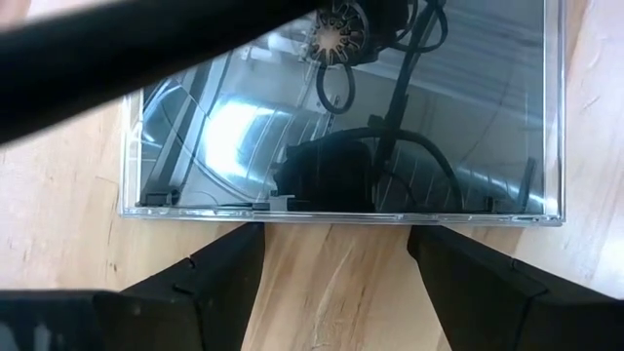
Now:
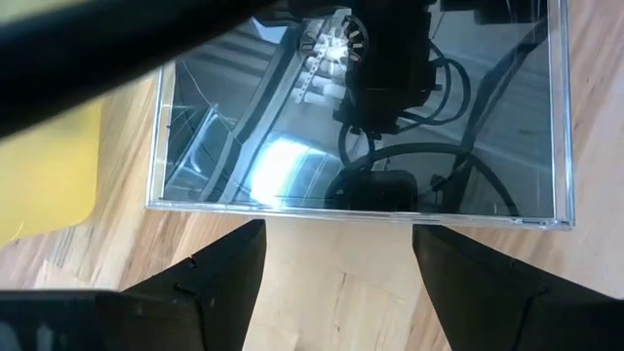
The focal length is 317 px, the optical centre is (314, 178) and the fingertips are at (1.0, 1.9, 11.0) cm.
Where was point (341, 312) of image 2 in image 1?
[118, 245]
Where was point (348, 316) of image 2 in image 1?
[128, 252]
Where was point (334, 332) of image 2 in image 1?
[110, 272]
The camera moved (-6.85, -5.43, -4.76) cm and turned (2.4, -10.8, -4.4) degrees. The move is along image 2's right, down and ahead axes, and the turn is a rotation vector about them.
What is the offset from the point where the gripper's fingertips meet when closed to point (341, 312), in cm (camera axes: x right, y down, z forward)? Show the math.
In image 1: (118, 245)
Lens distortion: small
Corrected for the turn = (118, 245) rotated by (-2.4, 10.8, 4.4) degrees = (187, 240)
Parallax in x = 187 - 341 = -154 px
Pixels from centre = 187 - 314 = -127 px
Depth = (focal length * move right - pixels from centre * move ahead) / parallax = (317 * (-6.85) - (-127) * (-4.76)) / (-154) = (-2171.45 - 604.52) / (-154) = -2775.97 / (-154) = 18.0 cm
Right of the camera = (x - centre x) * depth / focal length = (341 - 314) * 18.0 / 317 = 1.5 cm
Down from the camera = (y - centre y) * depth / focal length = (312 - 178) * 18.0 / 317 = 7.6 cm
Offset = (right, down, depth) - fingertips = (1.5, 7.6, 18.0) - (1.0, 1.9, 11.0) = (0.5, 5.7, 7.0) cm
Would closing now pinch that exact spot? no
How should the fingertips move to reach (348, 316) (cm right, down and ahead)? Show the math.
In image 1: (128, 252)
Lens distortion: small
Corrected for the turn = (128, 252) rotated by (-2.4, 10.8, 4.4) degrees = (195, 248)
Parallax in x = 195 - 348 = -153 px
Pixels from centre = 195 - 314 = -119 px
Depth = (focal length * move right - pixels from centre * move ahead) / parallax = (317 * (-6.85) - (-119) * (-4.76)) / (-153) = (-2171.45 - 566.44) / (-153) = -2737.89 / (-153) = 17.9 cm
Right of the camera = (x - centre x) * depth / focal length = (348 - 314) * 17.9 / 317 = 1.9 cm
Down from the camera = (y - centre y) * depth / focal length = (316 - 178) * 17.9 / 317 = 7.8 cm
Offset = (right, down, depth) - fingertips = (1.9, 7.8, 17.9) - (1.0, 1.9, 11.0) = (0.9, 5.9, 6.9) cm
Would closing now pinch that exact spot? no
